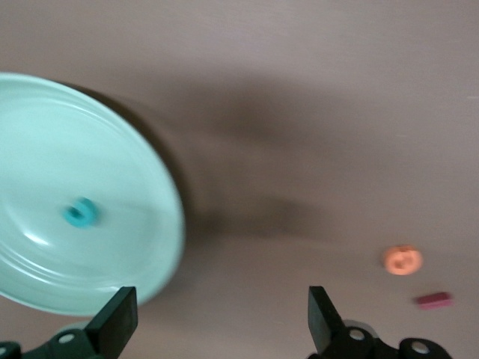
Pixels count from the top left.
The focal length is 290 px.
Prompt: Exercise: find the lateral displacement from the fingertips to the green plate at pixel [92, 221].
[1] 4.4 inches to the right
[2] 4.4 inches to the left
Response: [2]

Prompt: Estimate how much forward motion is left before the fingertips draw even with the green plate.
[1] 2.8 inches
[2] 1.5 inches
Response: [1]

Prompt: In the gripper's own coordinates, how far up or down is the green plate from its approach axis?
[1] 1.0 inches up
[2] 1.0 inches down
Response: [1]

